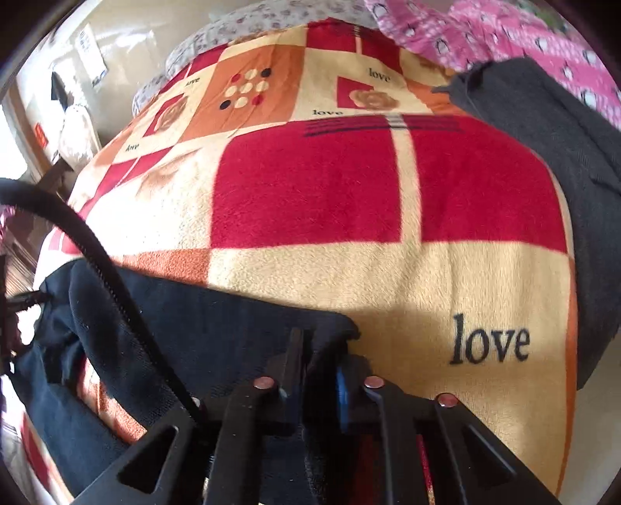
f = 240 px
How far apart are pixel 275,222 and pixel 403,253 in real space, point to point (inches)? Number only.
3.1
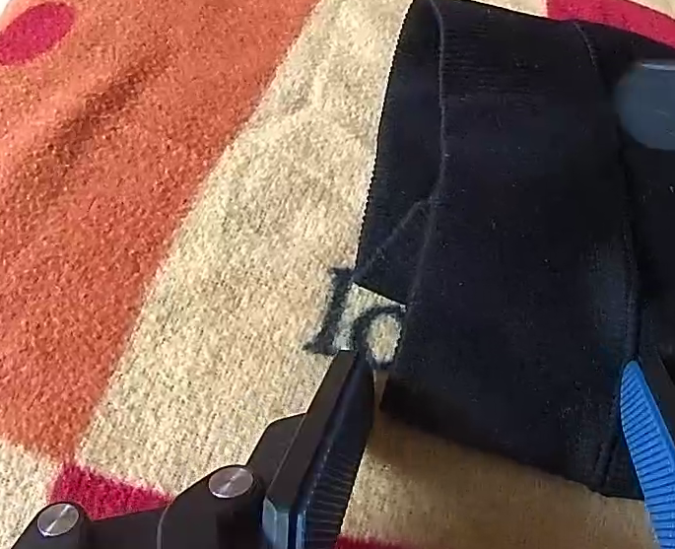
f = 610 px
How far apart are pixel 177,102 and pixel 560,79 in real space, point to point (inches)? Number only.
4.3
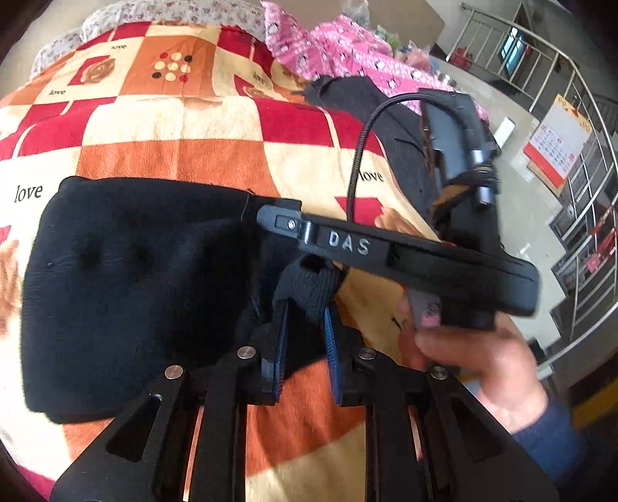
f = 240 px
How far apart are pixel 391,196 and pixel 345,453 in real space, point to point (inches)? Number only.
14.6
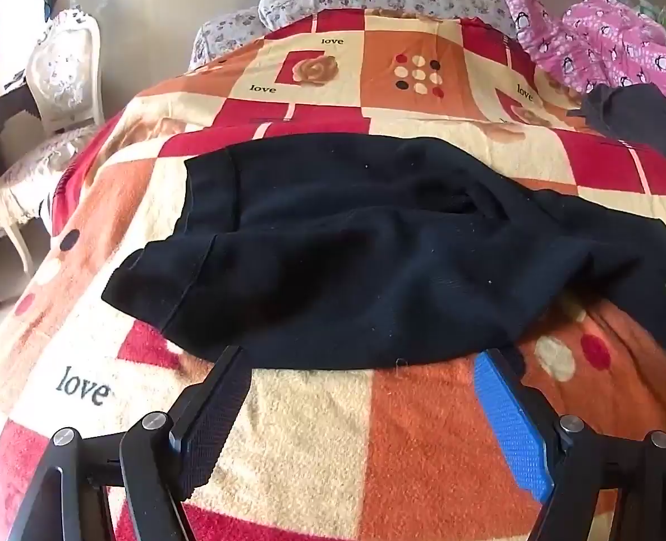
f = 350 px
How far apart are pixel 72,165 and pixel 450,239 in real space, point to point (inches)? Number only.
27.6
